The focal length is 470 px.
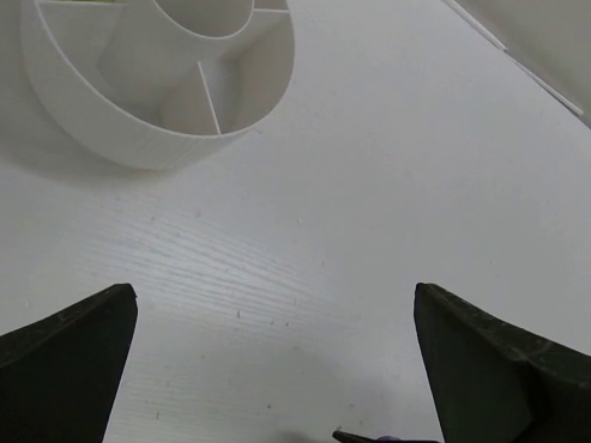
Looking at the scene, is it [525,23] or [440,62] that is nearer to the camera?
[440,62]

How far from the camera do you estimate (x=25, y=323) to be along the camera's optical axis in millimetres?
269

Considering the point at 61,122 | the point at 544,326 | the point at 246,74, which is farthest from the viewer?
the point at 544,326

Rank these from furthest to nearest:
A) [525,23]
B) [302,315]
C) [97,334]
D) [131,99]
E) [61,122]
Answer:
1. [525,23]
2. [302,315]
3. [131,99]
4. [61,122]
5. [97,334]

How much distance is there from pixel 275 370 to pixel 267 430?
4.4 centimetres

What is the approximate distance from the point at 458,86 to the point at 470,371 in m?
0.514

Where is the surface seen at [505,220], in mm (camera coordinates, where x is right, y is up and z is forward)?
(250, 0, 562)

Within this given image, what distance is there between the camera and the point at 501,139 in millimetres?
589

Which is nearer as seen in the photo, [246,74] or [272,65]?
[272,65]

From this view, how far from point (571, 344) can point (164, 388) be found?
53.6 cm

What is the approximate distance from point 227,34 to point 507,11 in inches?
19.53

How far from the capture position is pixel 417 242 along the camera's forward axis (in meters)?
0.469

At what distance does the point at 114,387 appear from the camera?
5.20 inches

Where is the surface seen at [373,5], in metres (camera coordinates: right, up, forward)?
(0.081, 0.224, 0.495)

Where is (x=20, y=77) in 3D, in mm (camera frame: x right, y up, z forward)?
(-170, 90, 291)

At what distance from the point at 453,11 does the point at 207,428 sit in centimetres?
54.0

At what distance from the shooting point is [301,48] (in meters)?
0.428

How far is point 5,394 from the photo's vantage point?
0.269ft

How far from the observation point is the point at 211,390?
32.3cm

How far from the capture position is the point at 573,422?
6.5 cm

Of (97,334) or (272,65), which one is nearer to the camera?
(97,334)

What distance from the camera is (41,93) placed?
0.266 m

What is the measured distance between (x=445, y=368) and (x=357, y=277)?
298 mm
